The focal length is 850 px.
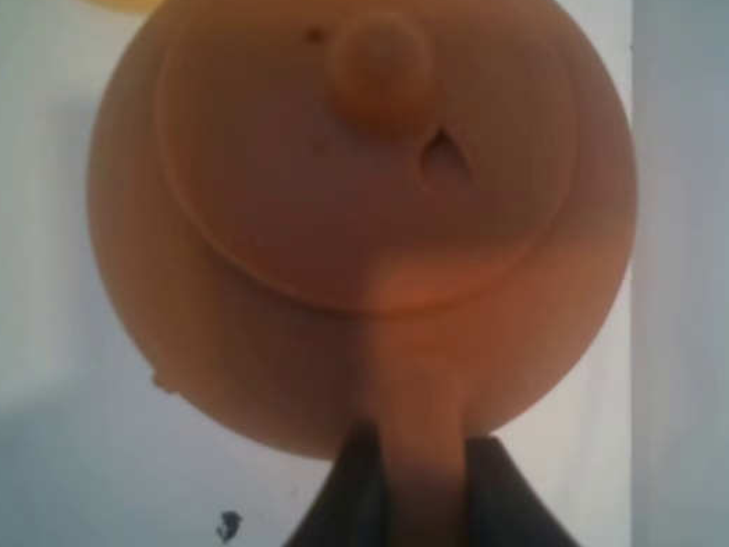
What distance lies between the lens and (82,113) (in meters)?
0.190

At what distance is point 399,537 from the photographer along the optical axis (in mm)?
95

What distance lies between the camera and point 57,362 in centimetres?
19.5

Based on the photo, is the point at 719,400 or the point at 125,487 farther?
the point at 719,400

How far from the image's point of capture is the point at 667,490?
391 mm

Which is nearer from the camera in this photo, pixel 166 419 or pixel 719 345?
pixel 166 419

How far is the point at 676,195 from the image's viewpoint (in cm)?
35.5

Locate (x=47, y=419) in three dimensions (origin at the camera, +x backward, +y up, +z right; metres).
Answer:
(-0.196, -0.033, -0.071)

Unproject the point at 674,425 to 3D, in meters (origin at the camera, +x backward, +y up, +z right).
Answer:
(-0.386, -0.069, 0.141)

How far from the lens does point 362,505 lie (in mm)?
95

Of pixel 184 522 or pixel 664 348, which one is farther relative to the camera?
pixel 664 348

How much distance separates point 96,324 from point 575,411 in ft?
0.658

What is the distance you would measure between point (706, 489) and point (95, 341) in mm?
314

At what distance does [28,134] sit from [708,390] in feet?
1.034

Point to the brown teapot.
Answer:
(365, 189)

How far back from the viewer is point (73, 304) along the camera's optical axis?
196 millimetres

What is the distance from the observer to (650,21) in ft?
1.060

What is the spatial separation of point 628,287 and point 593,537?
10.6cm
